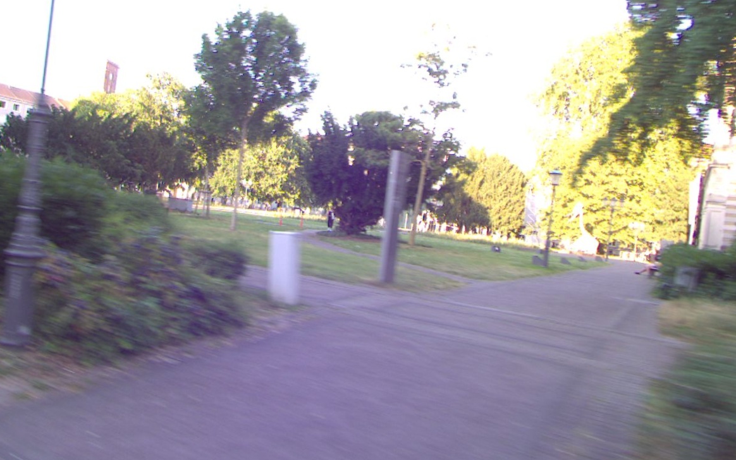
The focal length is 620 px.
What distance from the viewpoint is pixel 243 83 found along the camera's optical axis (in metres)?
20.2

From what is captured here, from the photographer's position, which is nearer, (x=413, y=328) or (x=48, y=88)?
(x=48, y=88)

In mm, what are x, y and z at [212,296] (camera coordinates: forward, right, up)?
(6109, -1547, -633)

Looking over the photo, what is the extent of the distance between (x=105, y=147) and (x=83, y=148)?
3.78 feet

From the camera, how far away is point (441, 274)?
51.3ft

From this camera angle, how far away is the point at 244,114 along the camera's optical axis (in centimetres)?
2049

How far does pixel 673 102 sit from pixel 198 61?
14.9 meters

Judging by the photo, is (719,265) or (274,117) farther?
(274,117)

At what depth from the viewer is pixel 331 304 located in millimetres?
8457

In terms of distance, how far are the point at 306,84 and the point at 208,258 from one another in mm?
13911

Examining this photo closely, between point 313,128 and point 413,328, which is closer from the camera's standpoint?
point 413,328

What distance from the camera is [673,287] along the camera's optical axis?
1554cm

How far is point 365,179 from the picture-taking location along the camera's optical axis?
29085mm

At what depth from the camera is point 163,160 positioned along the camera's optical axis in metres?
34.2

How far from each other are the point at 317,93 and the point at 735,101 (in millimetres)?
14993

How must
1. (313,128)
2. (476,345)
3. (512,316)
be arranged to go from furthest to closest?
(313,128), (512,316), (476,345)

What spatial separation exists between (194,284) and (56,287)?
5.25 feet

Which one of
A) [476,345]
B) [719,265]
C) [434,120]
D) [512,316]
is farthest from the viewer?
[434,120]

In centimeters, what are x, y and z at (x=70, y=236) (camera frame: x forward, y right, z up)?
(588, -291, -5)

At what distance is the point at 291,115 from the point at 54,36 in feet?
56.3

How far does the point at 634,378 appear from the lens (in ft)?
20.8

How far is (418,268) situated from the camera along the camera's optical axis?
1511 cm

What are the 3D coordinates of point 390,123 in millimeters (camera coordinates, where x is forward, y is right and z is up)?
(25527, 879, 4190)
